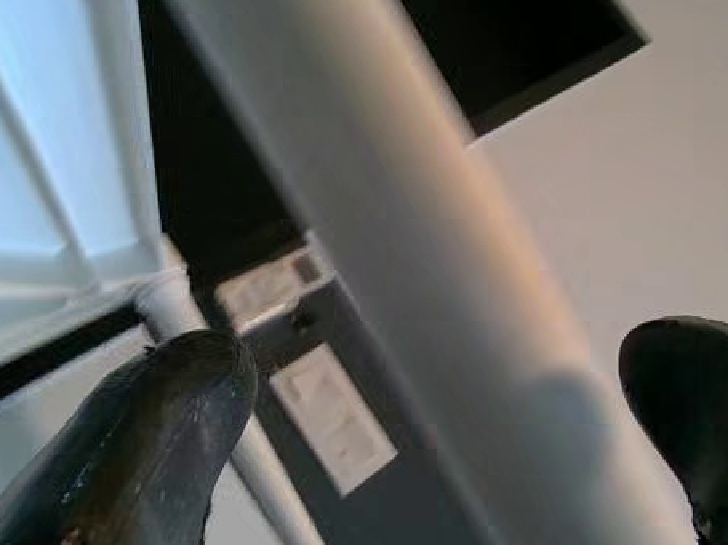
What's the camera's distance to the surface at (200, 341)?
8.7 centimetres
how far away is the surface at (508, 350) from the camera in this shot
9.4 centimetres
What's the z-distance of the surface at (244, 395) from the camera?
9.6 centimetres
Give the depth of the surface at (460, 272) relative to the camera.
9.5 centimetres
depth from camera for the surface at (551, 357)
9.4 centimetres
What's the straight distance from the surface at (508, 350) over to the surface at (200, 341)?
4.4 centimetres
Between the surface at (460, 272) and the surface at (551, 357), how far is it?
1.8 centimetres
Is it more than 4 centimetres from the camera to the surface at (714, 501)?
yes
